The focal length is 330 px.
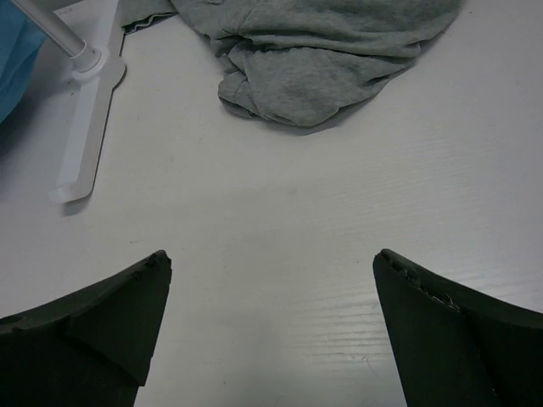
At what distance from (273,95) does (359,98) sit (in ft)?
0.223

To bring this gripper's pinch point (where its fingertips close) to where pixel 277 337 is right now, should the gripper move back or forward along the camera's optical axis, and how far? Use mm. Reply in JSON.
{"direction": "forward", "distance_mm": 77}

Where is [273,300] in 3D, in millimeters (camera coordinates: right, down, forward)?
(2, 67, 237)

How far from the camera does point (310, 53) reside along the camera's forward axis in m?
0.270

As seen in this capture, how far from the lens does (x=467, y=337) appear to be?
7.6 cm

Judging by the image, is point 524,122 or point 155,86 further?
point 155,86

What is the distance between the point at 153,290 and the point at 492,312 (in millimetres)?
109

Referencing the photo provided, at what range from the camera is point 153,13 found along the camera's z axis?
424 mm

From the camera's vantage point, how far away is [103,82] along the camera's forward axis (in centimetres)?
38.3

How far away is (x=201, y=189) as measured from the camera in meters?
0.297

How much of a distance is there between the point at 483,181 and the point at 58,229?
1.233 ft

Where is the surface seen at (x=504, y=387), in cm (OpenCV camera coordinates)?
(4.6, 3.6, 6.5)

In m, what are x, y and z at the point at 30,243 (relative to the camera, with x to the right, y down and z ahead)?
(-0.240, 0.038, 0.333)

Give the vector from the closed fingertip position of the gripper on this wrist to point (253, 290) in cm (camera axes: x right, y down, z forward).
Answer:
(-1.1, 3.9, 9.6)

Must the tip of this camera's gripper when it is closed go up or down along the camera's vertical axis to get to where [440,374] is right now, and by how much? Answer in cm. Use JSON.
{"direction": "down", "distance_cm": 2.2}

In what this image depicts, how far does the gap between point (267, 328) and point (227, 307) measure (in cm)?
3.5

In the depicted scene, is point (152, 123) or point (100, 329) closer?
point (100, 329)

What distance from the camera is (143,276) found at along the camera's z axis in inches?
4.64

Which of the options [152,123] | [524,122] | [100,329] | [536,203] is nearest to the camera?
[100,329]

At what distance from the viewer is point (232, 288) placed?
25.0 cm

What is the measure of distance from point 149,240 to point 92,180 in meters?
0.107

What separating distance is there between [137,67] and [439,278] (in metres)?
0.419

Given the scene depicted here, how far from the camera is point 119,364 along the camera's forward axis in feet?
0.323

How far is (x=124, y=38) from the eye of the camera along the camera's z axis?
0.443 m

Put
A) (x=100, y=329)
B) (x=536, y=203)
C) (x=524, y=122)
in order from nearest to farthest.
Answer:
(x=100, y=329), (x=536, y=203), (x=524, y=122)

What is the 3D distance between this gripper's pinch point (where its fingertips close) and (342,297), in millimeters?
99
